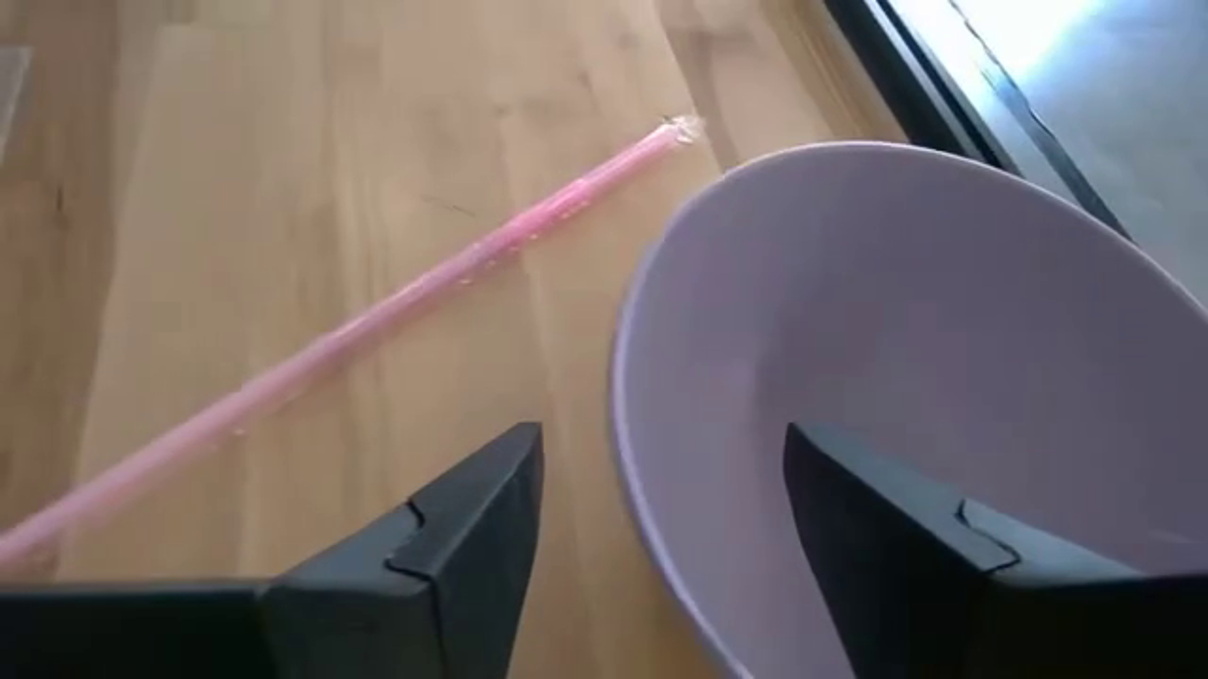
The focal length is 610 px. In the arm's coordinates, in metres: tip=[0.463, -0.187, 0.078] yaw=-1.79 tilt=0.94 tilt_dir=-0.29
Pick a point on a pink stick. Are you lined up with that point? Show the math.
Pink stick: pixel (95, 500)
Where the gripper would land, going straight down: (623, 556)
Offset right in the picture: about -0.146 m
Offset up in the picture: about 0.010 m
Picture right, in the arm's axes = (cos(yaw), sin(yaw)) = (cos(-1.79), sin(-1.79)) = (-0.217, -0.976)
Picture up, in the arm's axes = (-sin(yaw), cos(yaw)) = (0.976, -0.217)
Move = offset right * picture right + offset up * picture up = -0.146 * (-0.217, -0.976) + 0.010 * (0.976, -0.217) = (0.041, 0.140) m
Goal = tip + move = (0.463, -0.187) + (0.041, 0.140) = (0.504, -0.047) m
Distance to move = sqrt(0.041^2 + 0.140^2) = 0.146 m
Lined up (within 0.02 m)? 0.146 >= 0.02, so no
